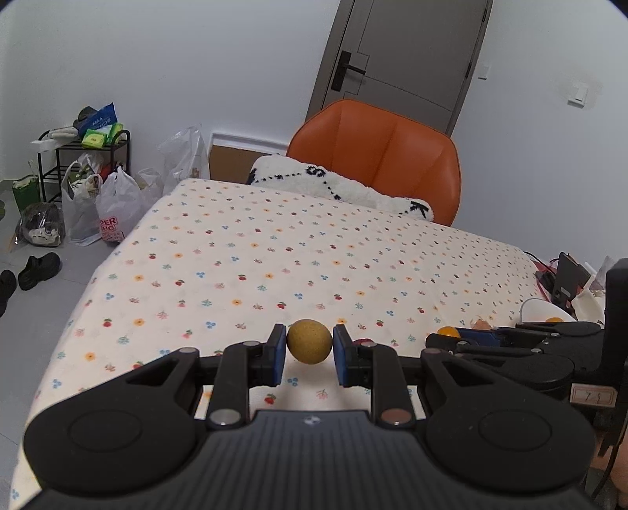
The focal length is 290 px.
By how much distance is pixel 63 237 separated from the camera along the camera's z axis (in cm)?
115.0

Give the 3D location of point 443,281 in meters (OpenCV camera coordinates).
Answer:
(0.168, 0.024, 0.344)

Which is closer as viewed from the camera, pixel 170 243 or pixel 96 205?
pixel 170 243

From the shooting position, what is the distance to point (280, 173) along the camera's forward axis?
0.696 metres

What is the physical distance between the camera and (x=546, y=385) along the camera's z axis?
0.105 m

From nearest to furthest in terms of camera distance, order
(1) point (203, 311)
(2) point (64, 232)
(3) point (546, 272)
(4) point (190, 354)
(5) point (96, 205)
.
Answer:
(4) point (190, 354), (1) point (203, 311), (3) point (546, 272), (5) point (96, 205), (2) point (64, 232)

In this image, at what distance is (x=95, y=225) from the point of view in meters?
1.195

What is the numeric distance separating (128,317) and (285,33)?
1.578m

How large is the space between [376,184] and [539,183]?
0.805m

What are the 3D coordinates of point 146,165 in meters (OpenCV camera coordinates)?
(-0.997, -0.584, 1.491)

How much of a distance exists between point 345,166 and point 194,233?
58.5 cm

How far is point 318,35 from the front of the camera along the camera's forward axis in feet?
3.913

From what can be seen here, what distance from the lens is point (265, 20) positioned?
1111 mm

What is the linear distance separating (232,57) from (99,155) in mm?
895

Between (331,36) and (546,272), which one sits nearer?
(546,272)

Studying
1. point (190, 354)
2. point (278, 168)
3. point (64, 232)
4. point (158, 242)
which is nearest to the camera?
point (190, 354)

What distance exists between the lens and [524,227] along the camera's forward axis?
101.2cm

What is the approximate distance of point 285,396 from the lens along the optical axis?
174mm

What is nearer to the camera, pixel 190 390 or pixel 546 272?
pixel 190 390

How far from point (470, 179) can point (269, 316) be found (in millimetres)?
1547

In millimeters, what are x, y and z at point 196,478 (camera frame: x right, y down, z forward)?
(-21, 40, 40)

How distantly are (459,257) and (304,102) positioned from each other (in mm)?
1354

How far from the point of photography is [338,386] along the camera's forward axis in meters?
0.190
